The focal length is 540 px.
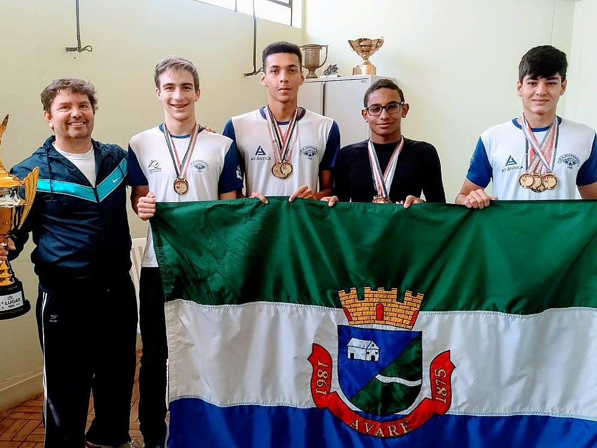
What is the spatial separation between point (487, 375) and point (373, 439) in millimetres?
498

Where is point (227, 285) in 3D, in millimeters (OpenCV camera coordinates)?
(-280, 240, 2115)

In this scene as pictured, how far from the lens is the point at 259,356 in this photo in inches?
83.5

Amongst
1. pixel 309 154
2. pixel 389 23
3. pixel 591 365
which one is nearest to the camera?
pixel 591 365

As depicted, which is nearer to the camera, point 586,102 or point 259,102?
point 586,102

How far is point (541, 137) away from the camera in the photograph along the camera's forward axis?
7.66 ft

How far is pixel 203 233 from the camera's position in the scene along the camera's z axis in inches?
84.0

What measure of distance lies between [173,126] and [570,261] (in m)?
1.71

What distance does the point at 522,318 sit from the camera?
2031 mm

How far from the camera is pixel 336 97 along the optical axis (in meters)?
4.91

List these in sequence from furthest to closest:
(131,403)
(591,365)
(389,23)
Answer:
(389,23) > (131,403) > (591,365)

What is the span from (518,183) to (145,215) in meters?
1.57

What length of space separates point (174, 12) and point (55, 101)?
2193 mm

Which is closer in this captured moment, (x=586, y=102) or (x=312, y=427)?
(x=312, y=427)

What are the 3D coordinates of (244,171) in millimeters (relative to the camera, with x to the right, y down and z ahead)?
(-260, -256, 2620)

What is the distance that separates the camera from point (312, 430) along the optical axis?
6.82ft

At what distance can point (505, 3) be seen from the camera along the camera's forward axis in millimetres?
4431

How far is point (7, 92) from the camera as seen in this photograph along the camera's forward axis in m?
3.03

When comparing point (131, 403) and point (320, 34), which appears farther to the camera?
point (320, 34)

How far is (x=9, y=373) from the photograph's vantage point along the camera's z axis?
3.21 m

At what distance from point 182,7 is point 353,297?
308 centimetres

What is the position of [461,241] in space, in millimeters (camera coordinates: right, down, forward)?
(624, 67, 2069)

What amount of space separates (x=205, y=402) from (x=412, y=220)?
1.08m
